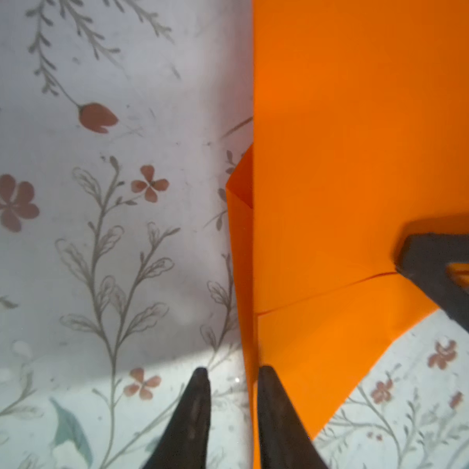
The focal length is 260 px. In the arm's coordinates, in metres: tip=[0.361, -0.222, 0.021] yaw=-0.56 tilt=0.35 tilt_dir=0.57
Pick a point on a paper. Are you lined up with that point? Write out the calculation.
Paper: at (363, 142)
Going straight down, the gripper lands at: (228, 353)
Error right in the image ≈ 0.054 m
Error up in the image ≈ 0.083 m
Image right, in the arm's axes = (cos(yaw), sin(yaw)) = (cos(-0.56), sin(-0.56)) = (0.847, -0.531)
Image up, in the arm's axes = (-sin(yaw), cos(yaw)) = (0.531, 0.847)
Move = error right · image right + error up · image up = 0.054 · (0.847, -0.531) + 0.083 · (0.531, 0.847) = (0.090, 0.042) m
Target = tip + move = (0.361, -0.222) + (0.090, 0.042) = (0.451, -0.180) m
Length of the move = √(0.090² + 0.042²) = 0.099 m
Lined up (within 0.02 m)? 0.099 ≥ 0.02, so no
